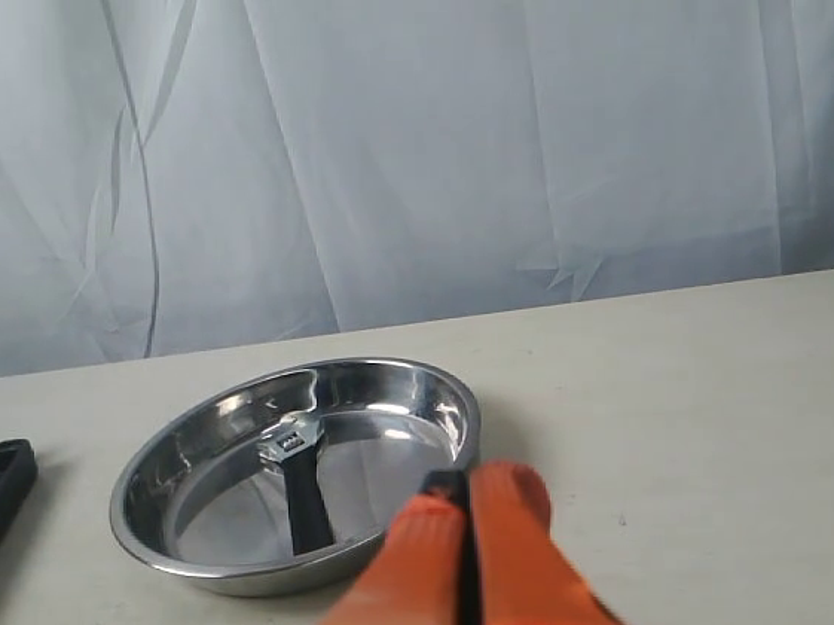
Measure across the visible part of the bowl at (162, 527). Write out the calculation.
Actual size: about 21.5 cm
Edge pixels: (113, 535), (478, 425)
Size in pixels = sqrt((478 - 113)^2 + (535 - 425)^2) = 381 px
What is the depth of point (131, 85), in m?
0.72
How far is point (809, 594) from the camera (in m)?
0.34
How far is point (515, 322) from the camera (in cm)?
67.4
